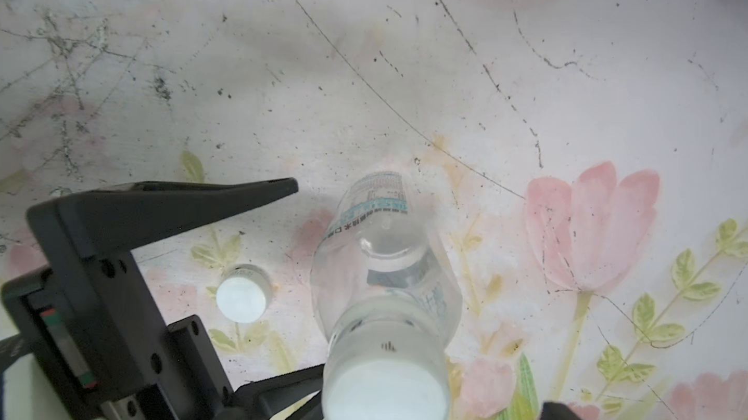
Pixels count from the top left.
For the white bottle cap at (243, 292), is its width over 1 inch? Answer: Yes.
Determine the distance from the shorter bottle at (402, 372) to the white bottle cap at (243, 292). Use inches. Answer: Approx. 8.2 inches.
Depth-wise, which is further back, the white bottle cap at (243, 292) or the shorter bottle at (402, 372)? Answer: The white bottle cap.
